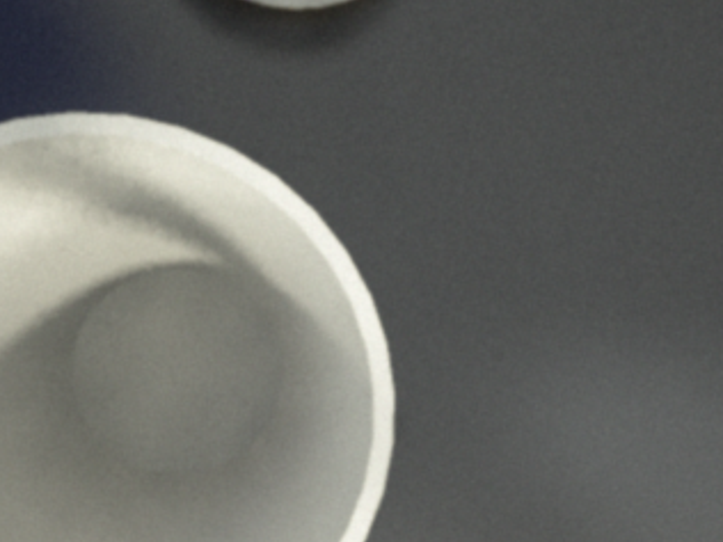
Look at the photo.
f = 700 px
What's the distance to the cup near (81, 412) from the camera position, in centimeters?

18.9cm.

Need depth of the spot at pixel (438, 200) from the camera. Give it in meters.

0.209m.

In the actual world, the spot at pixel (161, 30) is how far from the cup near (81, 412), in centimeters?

10.8cm.

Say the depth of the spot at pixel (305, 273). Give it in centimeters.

12.7cm.

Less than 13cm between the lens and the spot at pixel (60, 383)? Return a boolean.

False

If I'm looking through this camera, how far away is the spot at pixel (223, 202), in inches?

5.0in.

